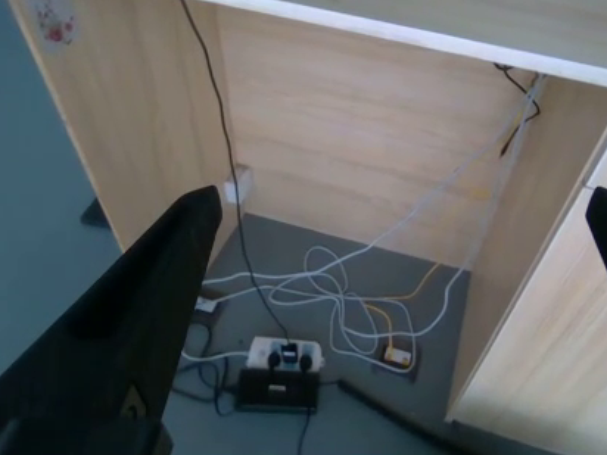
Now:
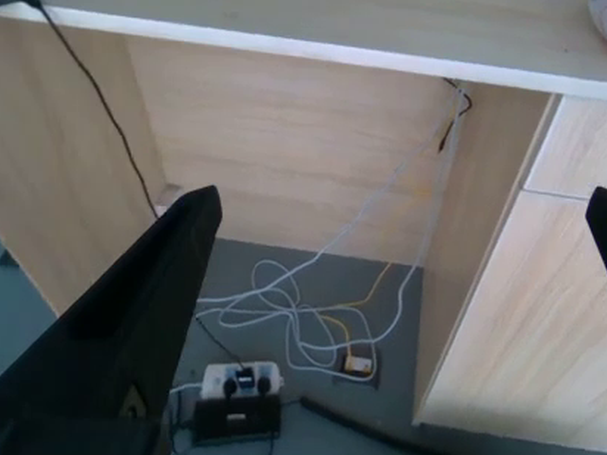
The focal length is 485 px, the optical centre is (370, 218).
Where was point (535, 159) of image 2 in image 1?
[602, 157]
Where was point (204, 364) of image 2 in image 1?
[251, 335]
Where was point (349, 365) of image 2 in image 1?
[389, 356]
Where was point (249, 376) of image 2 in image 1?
[293, 351]
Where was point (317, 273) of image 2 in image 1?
[366, 264]
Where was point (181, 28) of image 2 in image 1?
[289, 6]
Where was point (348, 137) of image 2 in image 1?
[413, 134]
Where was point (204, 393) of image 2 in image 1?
[249, 362]
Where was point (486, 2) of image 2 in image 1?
[569, 5]
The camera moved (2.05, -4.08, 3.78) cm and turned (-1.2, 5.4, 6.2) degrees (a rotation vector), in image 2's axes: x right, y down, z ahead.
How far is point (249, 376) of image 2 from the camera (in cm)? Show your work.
In image 1: (293, 351)
Lens distortion: small
With the camera's turn undone = (293, 351) rotated by (1.2, -5.4, -6.2) degrees = (261, 353)
Disparity in y = 353 - 376 = -23 px
Pixels from centre = 353 - 218 = 135 px
Depth = (focal length × move down - pixels from centre × move ahead) / disparity = (485 × (-4.08) - 135 × 3.78) / (-23) = (-1978.8 - 510.3) / (-23) = -2489.1 / (-23) = 108.2 cm
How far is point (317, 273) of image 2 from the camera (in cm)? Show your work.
In image 1: (366, 264)
Lens distortion: small
With the camera's turn undone = (366, 264) rotated by (1.2, -5.4, -6.2) degrees = (325, 257)
Disparity in y = 257 - 273 = -16 px
Pixels from centre = 257 - 218 = 39 px
Depth = (focal length × move down - pixels from centre × move ahead) / disparity = (485 × (-4.08) - 39 × 3.78) / (-16) = (-1978.8 - 147.42) / (-16) = -2126.22 / (-16) = 132.9 cm
